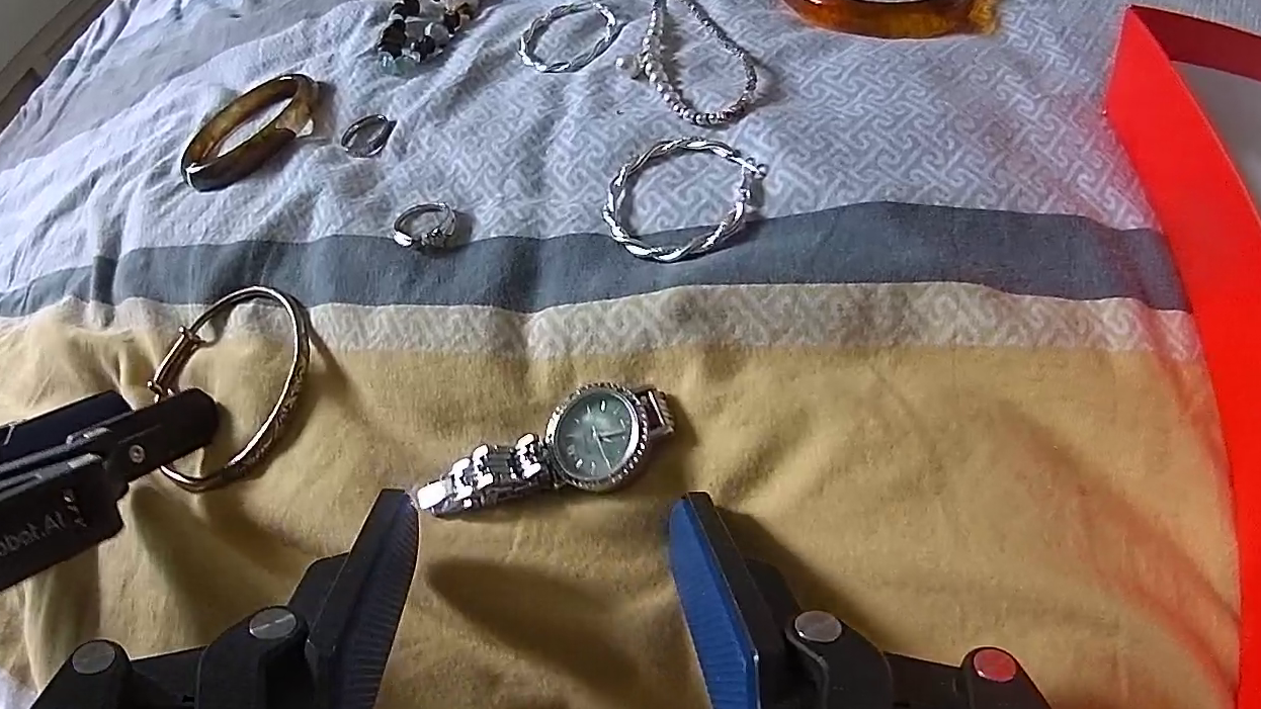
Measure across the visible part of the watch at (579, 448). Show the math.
Real size ≈ 4.6 cm
Opposite edges: (477, 509), (665, 398)
Apparent size = √((665 − 477)² + (509 − 398)²) = 218 px
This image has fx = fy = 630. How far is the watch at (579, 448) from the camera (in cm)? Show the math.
Depth = focal length × real size ÷ apparent size = 630 × 4.6 ÷ 218 = 13.3 cm
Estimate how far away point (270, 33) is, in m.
0.335
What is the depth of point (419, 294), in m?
0.167
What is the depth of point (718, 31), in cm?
18.5
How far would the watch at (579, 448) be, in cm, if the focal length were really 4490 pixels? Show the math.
Depth = focal length × real size ÷ apparent size = 4490 × 4.6 ÷ 218 = 94.7 cm
